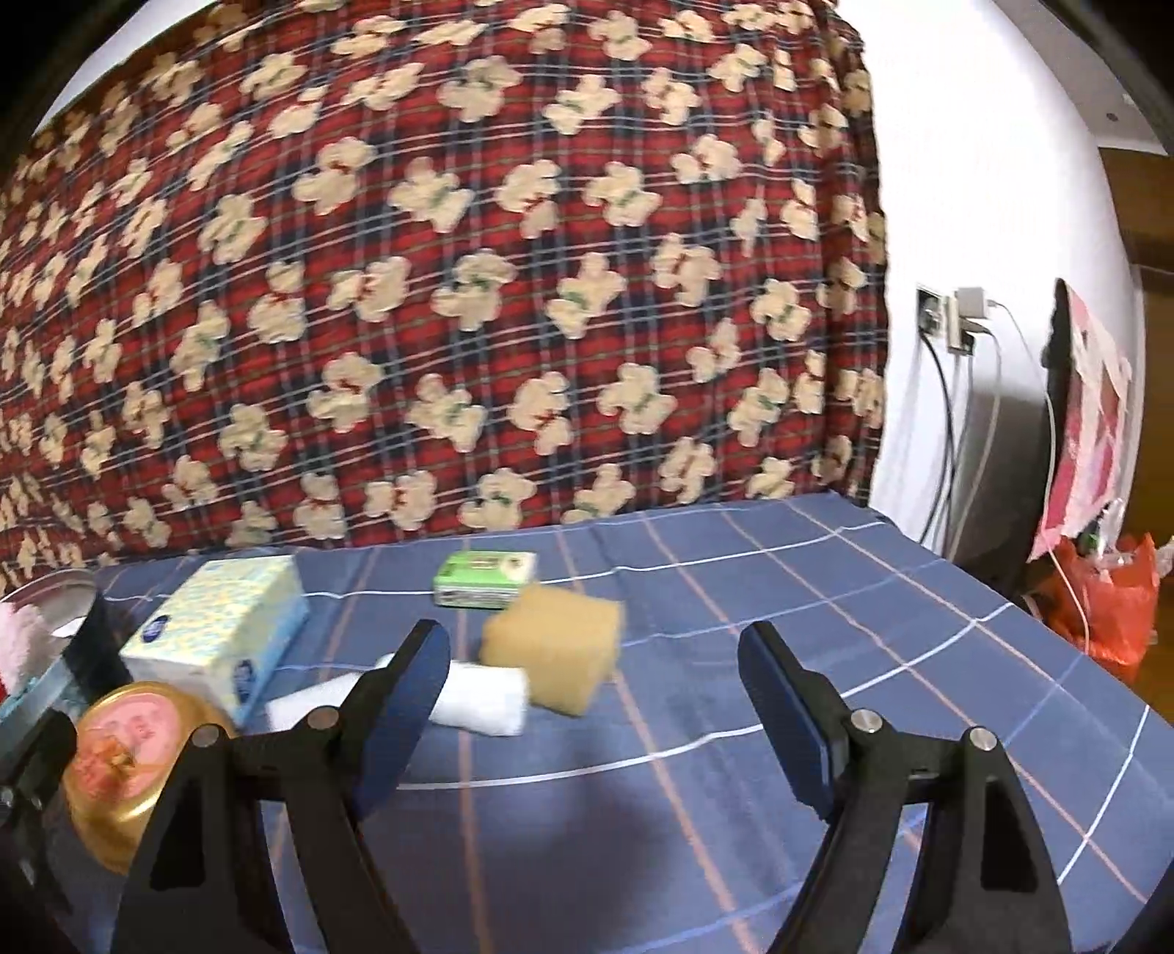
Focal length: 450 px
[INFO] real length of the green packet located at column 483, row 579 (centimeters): 7.5
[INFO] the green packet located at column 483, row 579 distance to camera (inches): 12.2
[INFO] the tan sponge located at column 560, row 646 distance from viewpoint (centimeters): 21.9
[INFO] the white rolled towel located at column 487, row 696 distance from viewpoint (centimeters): 20.0
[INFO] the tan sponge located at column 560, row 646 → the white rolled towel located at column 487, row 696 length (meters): 0.045
